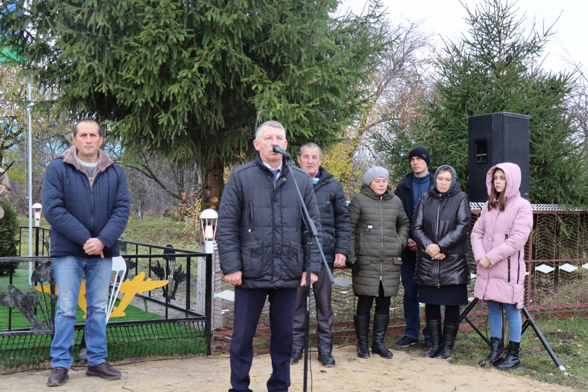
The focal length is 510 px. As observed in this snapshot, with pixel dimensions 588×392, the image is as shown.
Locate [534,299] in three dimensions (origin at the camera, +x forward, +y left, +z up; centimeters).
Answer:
(652, -309, -132)

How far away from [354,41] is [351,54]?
671mm

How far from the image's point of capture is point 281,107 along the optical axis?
5.87 meters

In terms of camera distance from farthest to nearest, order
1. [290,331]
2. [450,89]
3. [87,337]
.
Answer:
[450,89]
[87,337]
[290,331]

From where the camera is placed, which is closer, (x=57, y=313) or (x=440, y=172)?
(x=57, y=313)

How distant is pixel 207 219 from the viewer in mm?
5477

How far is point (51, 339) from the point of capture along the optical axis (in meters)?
4.56

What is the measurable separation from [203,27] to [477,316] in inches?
188

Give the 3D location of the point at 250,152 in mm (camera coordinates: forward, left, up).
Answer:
(7070, 603, 599)

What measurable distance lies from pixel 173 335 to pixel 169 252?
1.35 m

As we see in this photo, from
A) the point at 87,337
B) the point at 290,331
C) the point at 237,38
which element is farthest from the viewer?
the point at 237,38

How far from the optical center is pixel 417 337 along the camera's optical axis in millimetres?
5332

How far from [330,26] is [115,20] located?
2.75 metres

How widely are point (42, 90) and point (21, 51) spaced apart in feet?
1.72

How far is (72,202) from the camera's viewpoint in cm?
391

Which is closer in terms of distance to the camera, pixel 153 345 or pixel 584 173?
pixel 153 345

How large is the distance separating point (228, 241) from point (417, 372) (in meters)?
2.25

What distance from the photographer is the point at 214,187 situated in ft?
23.6

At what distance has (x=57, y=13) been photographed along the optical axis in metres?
5.84

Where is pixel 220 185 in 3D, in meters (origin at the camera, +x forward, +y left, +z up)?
(7.21, 1.04, 0.15)

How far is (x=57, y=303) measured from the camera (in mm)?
3941

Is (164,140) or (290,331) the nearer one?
(290,331)

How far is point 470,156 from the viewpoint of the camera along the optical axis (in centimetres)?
566
